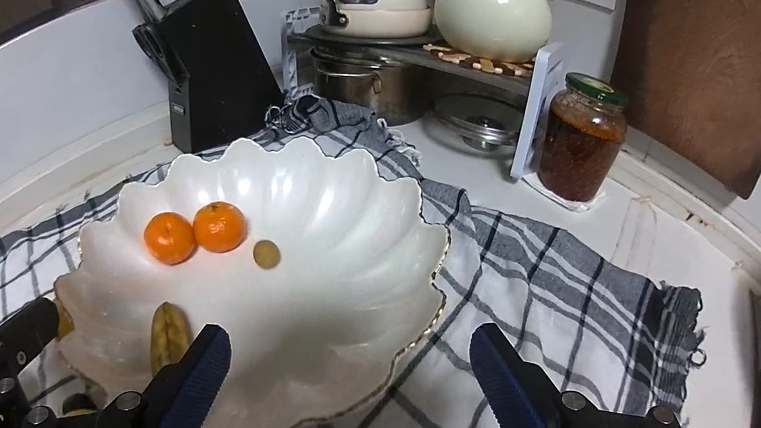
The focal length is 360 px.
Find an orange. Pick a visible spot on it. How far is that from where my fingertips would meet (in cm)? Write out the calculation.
Where the fingertips would meet: pixel (352, 328), depth ≈ 12.9 cm
Orange: pixel (218, 222), depth ≈ 28.8 cm
Ahead = object depth - fingertip depth = 28.8 - 12.9 = 15.9 cm
Right of the fingertips ≈ -11.3 cm
Down from the fingertips ≈ -4.3 cm
Distance = √(ahead² + right² + down²) = √(15.9² + (-11.3)² + (-4.3)²) = 20.0 cm
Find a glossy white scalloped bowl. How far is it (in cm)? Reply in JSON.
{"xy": [320, 328], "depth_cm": 24.8}
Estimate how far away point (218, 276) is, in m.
0.29
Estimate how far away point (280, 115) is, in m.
0.49
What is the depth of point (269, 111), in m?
0.49
